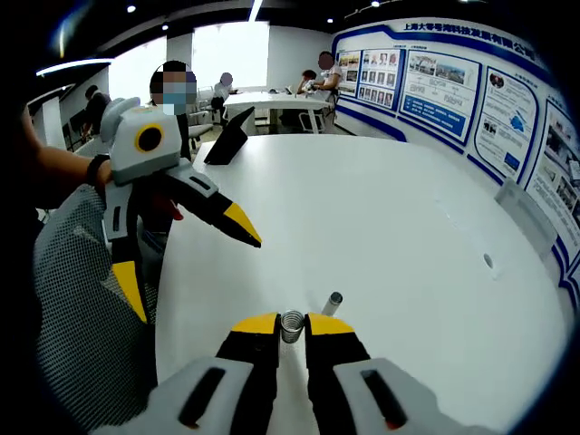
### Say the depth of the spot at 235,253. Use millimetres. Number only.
249

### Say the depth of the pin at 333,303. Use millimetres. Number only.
147

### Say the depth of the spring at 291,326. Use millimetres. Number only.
114

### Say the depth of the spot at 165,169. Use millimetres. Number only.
164

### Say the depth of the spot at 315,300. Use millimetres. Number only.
207

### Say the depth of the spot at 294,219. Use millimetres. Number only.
307

